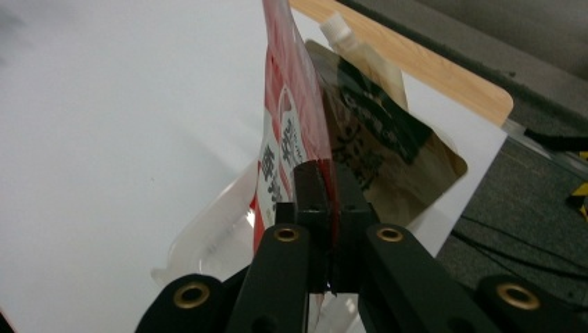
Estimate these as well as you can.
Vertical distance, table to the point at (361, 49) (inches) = 6
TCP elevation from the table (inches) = 8
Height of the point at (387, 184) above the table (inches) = 4
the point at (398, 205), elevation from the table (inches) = 3
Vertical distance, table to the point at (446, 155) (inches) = 6
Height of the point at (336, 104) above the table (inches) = 5
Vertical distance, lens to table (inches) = 12
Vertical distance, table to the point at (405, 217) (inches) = 3
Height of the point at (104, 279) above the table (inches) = 0
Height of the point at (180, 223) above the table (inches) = 0
